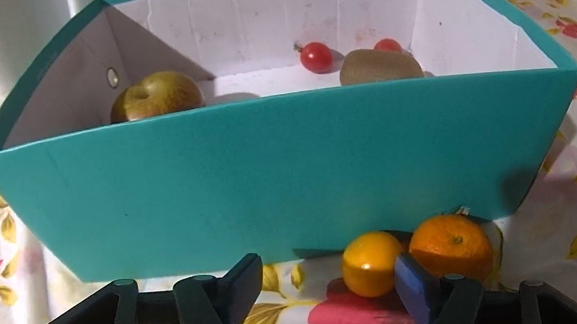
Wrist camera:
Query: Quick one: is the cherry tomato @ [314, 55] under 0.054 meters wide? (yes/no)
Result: yes
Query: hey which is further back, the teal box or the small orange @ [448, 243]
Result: the small orange
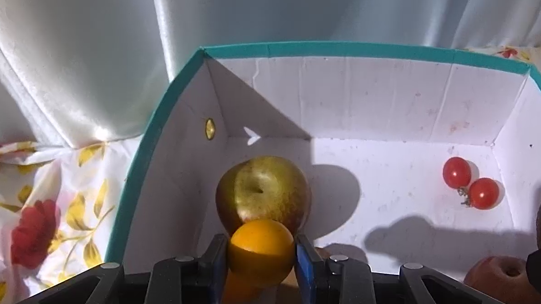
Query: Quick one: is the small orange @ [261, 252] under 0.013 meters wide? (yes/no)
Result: no
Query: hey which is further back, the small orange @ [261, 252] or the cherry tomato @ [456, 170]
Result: the cherry tomato
